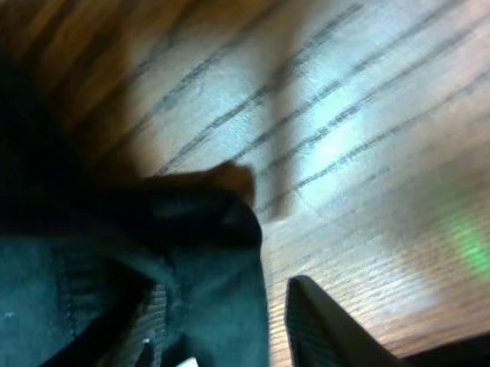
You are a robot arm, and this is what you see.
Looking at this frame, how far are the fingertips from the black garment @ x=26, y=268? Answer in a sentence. I estimate 5.1 centimetres.
